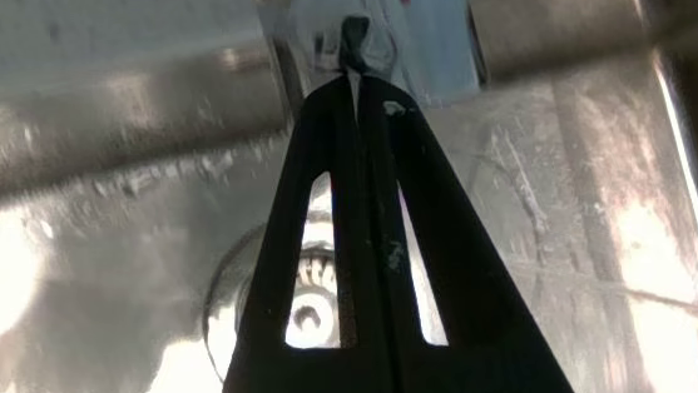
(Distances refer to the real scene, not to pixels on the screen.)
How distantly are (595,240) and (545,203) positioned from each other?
1.38 inches

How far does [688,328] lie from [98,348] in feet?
1.095

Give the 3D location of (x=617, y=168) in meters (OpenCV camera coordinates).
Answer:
(0.154, -0.017, 0.482)

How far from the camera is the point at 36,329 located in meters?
0.447

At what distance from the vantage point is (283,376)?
0.083m

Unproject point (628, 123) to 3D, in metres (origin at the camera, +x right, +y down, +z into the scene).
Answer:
(0.160, -0.043, 0.481)

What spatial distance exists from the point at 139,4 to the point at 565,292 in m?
0.341

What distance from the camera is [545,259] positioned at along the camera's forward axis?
0.494m

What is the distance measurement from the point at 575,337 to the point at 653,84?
15.4cm

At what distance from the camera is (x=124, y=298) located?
45.9cm

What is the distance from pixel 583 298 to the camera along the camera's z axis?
0.490 meters

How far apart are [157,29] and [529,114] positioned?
308 millimetres

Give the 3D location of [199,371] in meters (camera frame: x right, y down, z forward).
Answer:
(-0.086, 0.099, 0.468)

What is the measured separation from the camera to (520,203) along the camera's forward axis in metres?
0.495

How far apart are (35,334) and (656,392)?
0.350 metres

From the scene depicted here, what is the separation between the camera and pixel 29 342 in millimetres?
446

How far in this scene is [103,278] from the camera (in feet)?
1.496

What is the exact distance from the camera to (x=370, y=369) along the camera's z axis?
0.275 ft
